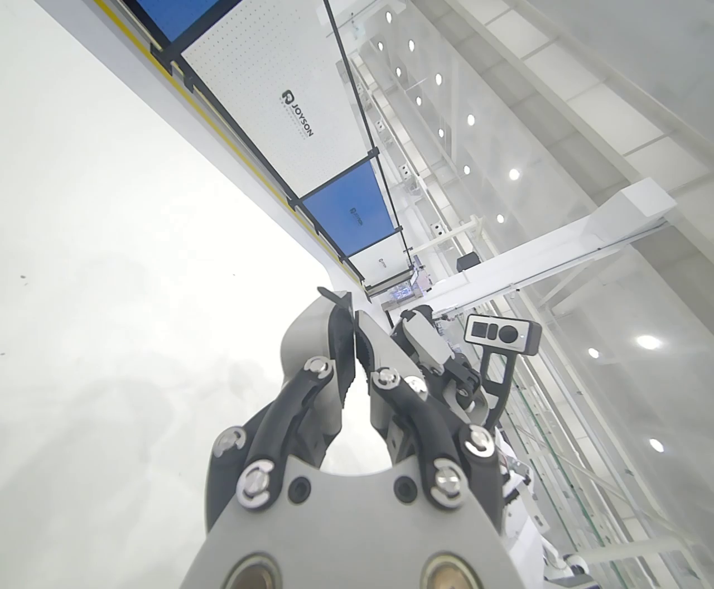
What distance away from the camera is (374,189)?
8.661 feet

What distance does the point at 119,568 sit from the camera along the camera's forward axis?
135mm

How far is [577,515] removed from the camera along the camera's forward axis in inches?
176.85

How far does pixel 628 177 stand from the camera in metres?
2.838

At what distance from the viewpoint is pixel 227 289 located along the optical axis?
330 millimetres

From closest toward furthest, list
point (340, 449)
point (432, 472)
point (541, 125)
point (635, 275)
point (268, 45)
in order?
point (432, 472)
point (340, 449)
point (268, 45)
point (635, 275)
point (541, 125)

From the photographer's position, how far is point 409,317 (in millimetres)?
204

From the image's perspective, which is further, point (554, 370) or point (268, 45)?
point (554, 370)

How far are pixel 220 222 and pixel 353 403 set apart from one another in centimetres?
42.3

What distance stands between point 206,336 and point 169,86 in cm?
197.2

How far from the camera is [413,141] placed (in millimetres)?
6034

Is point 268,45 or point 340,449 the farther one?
point 268,45

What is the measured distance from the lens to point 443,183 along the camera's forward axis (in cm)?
585.9

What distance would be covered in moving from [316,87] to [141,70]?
0.999 metres

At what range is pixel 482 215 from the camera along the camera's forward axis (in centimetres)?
529.3

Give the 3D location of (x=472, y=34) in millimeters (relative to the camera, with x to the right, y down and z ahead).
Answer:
(1989, -4643, 4098)

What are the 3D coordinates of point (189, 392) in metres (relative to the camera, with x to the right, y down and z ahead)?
(-0.148, 0.074, 0.225)

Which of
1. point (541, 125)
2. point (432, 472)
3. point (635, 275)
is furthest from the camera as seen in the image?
point (541, 125)

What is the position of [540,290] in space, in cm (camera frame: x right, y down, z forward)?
(349.8, -38.1, 467.5)

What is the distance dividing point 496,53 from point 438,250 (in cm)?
320.7

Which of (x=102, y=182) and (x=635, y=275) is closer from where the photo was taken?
(x=102, y=182)

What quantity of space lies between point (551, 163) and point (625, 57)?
1264mm

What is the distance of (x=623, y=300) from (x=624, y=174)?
167.9cm
